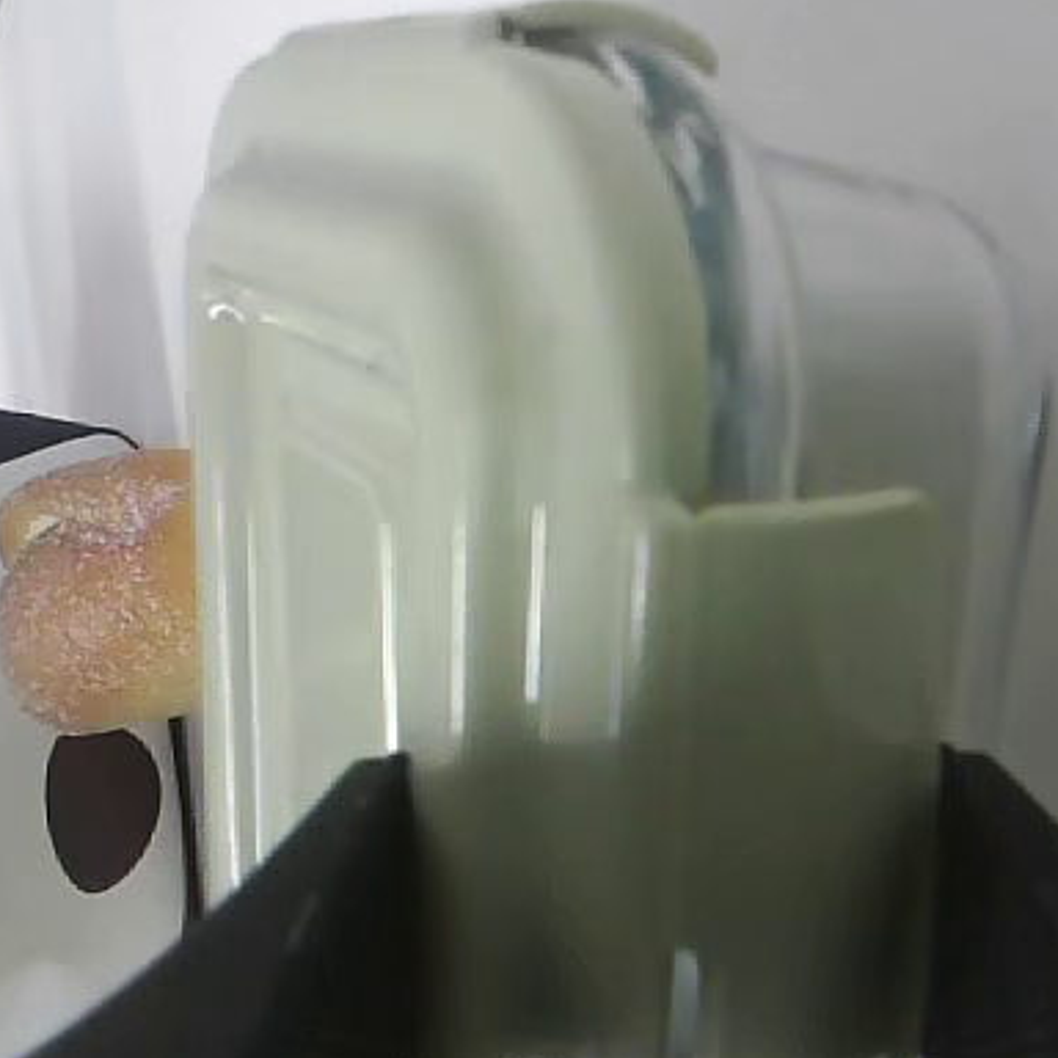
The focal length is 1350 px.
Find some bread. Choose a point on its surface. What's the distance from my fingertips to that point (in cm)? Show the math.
Where the fingertips would meet: pixel (668, 845), depth ≈ 12.1 cm
Bread: pixel (97, 604), depth ≈ 29.8 cm
Ahead = object depth − fingertip depth = 29.8 − 12.1 = 17.7 cm
Right of the fingertips ≈ -12.7 cm
Down from the fingertips ≈ -1.6 cm
Distance = √(ahead² + right² + down²) = √(17.7² + (-12.7)² + (-1.6)²) = 21.8 cm
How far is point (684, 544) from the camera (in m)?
0.085
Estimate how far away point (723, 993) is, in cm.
9.6
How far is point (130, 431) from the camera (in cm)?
47.9
